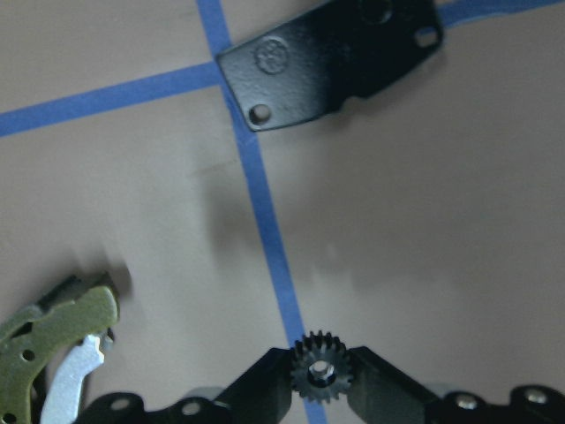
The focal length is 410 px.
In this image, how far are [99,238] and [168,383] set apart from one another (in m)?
0.087

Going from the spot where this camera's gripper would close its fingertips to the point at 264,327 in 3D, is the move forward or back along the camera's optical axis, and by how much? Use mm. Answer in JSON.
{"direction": "forward", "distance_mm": 51}

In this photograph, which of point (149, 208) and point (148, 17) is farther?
point (149, 208)

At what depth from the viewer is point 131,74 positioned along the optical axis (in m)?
0.180

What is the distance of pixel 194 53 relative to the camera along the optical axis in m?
0.177

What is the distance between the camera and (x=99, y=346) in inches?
8.01

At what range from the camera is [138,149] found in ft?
0.620

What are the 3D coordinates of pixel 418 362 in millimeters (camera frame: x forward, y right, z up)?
(214, 70, -78)

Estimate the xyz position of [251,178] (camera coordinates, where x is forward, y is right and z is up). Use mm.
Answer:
(191, -16, 16)

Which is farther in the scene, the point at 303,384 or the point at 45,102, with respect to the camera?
the point at 45,102

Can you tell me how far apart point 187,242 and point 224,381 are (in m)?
0.080

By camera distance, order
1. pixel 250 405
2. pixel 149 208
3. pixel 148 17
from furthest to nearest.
1. pixel 149 208
2. pixel 148 17
3. pixel 250 405

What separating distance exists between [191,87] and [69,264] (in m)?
0.108

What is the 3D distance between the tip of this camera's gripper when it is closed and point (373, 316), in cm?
5.8

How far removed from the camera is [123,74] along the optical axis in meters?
0.180

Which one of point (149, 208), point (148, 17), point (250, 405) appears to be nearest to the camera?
point (250, 405)

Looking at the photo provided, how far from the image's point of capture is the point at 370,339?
0.692ft

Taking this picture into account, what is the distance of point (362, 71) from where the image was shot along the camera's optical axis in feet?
0.550

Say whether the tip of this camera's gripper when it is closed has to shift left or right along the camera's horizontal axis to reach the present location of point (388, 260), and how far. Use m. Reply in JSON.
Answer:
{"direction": "right", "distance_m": 0.038}

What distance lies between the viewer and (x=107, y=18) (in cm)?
17.4

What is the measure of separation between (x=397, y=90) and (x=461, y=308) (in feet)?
0.367

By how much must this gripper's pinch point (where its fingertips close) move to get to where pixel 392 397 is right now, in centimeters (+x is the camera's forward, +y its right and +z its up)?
(-4.6, 1.8, 0.6)

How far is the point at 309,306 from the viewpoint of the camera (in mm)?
207

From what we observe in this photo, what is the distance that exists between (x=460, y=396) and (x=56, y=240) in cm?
18.9

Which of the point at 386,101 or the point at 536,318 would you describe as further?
the point at 536,318

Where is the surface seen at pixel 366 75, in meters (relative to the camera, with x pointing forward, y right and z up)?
(0.168, 0.034, 0.057)

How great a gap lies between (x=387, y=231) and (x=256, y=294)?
0.235ft
